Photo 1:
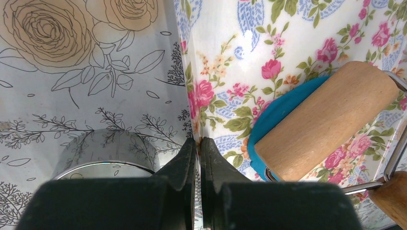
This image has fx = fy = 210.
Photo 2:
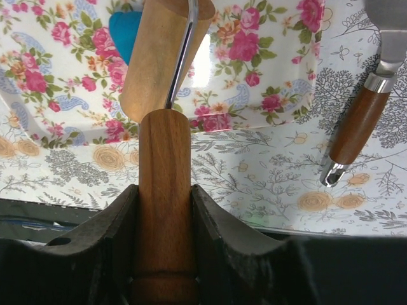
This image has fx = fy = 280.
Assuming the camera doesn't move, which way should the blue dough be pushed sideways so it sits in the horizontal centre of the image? right
